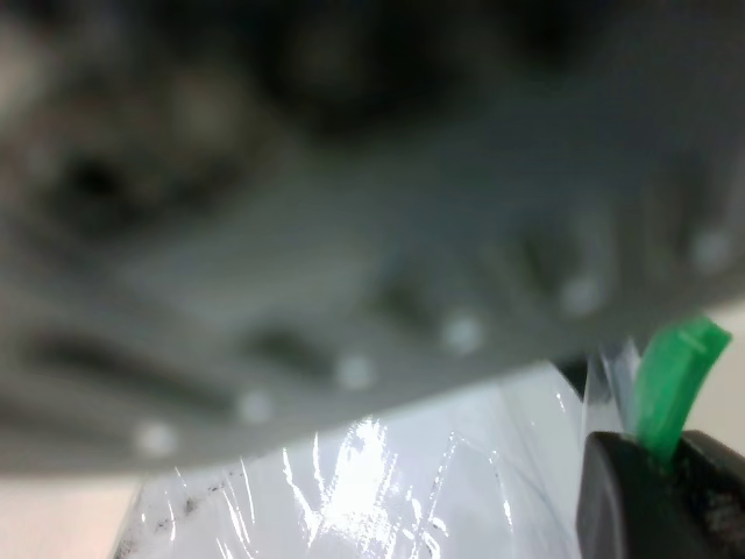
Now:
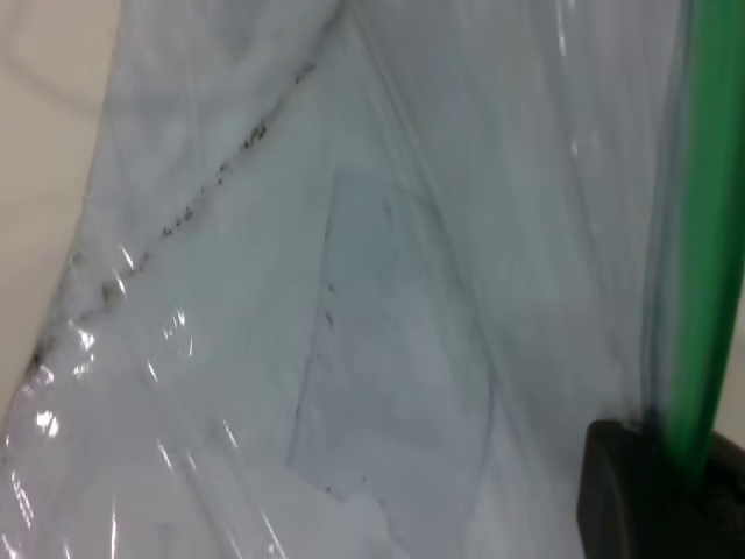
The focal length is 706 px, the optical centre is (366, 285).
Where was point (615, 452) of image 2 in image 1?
on the gripper
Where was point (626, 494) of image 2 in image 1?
on the gripper
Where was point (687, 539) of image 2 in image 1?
on the gripper
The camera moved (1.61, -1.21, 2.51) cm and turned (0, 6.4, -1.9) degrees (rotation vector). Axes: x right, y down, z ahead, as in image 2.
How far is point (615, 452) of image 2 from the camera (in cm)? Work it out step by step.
Same point in image 1: it moves with the camera, so can't triangulate
Estimated depth ≈ 12.0 cm
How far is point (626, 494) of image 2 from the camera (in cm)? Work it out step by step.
Same point in image 1: it moves with the camera, so can't triangulate
Estimated depth ≈ 11.1 cm
